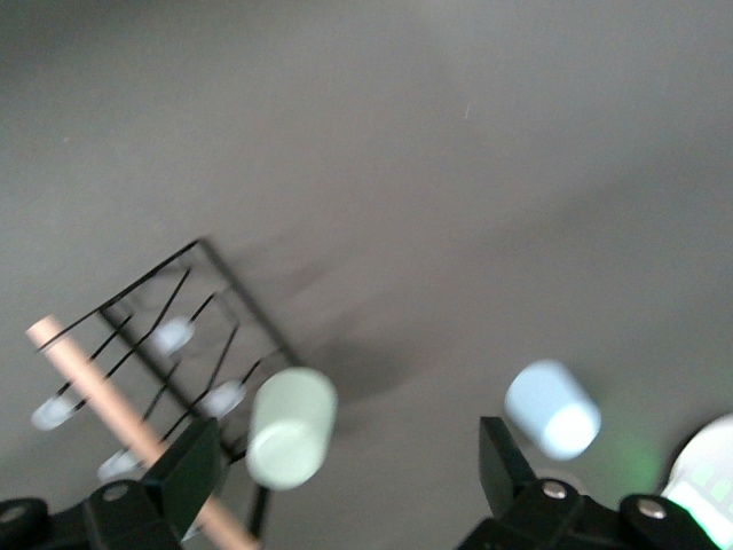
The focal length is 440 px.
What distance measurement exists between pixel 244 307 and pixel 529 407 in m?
0.33

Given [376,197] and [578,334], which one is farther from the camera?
[578,334]

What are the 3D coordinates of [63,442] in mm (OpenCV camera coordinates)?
(-340, 185, 488)

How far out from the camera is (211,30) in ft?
1.33

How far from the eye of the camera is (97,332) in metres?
0.46

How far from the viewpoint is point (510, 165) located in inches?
18.30

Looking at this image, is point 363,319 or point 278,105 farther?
point 363,319

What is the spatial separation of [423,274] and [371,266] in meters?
0.06

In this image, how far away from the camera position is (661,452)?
1.905 feet

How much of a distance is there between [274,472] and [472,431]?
28.3 centimetres

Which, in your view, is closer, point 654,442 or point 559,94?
point 559,94

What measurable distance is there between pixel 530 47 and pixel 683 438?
1.732 ft

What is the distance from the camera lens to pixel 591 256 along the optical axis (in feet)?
1.64

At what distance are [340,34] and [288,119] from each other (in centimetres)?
9.3

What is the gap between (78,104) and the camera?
1.341 feet

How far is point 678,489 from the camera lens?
1.862ft

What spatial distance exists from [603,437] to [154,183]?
606 mm

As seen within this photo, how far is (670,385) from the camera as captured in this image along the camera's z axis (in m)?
0.56

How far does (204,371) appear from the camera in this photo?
19.08 inches

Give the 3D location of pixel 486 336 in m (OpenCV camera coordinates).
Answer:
(0.134, 0.069, 0.511)

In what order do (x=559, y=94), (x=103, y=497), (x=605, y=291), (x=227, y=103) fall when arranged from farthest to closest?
1. (x=605, y=291)
2. (x=559, y=94)
3. (x=227, y=103)
4. (x=103, y=497)

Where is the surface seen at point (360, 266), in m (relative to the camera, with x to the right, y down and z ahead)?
(-0.010, -0.011, 0.475)

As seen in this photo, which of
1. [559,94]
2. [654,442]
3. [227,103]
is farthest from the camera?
[654,442]
